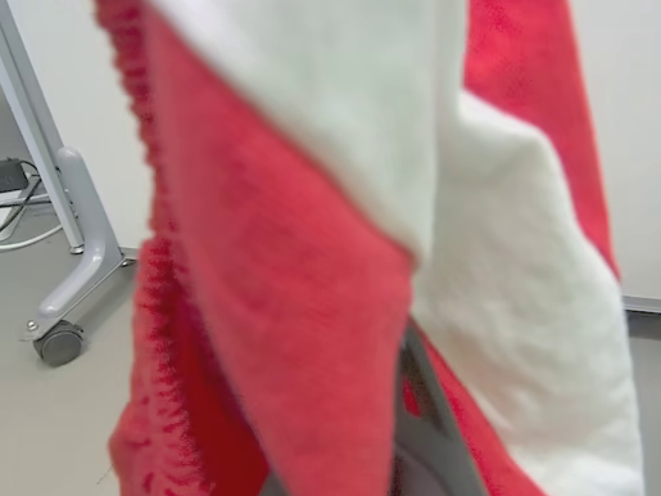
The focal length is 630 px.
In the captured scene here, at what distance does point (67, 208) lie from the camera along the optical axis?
44.39 inches

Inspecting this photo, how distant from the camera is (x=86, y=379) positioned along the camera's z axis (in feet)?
2.811

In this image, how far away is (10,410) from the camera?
827 millimetres

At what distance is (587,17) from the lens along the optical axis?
579mm

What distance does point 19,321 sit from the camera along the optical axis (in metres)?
0.996

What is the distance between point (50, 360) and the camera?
2.890 feet

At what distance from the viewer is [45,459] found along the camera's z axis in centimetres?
74.8

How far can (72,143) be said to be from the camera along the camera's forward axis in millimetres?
901

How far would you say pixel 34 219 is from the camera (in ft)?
4.179
